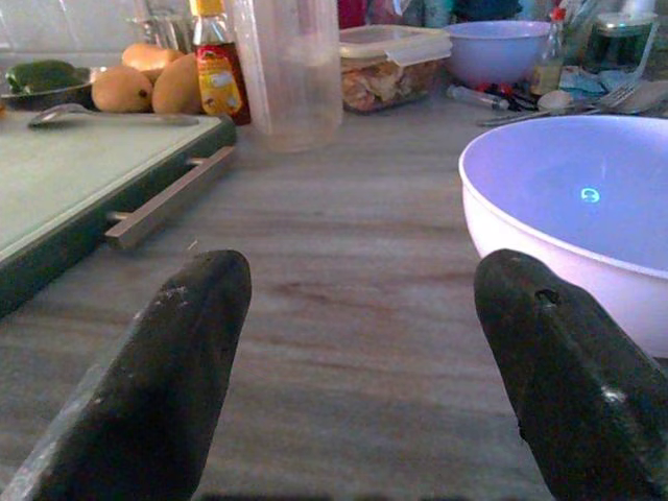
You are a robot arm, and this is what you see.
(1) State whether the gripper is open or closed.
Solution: It is open.
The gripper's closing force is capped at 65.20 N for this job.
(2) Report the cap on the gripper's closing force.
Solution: 65.20 N
(3) Is point column 443, row 94 more remote from the camera than point column 31, row 200?
Solution: Yes
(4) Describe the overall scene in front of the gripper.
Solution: A cluttered kitchen counter with a streaky grey-brown surface is seen between two dark gripper fingers. A pale purple bowl is on the right, and a light green panel with a metal handle is on the left. Along the back are potato-like items, bottles, a tall clear plastic container, a food box with a lid and some cutlery.
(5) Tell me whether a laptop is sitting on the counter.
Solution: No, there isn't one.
(6) How far away does the lilac bowl @ column 586, row 209 sit from the point where this was shot?
Solution: About 21 cm
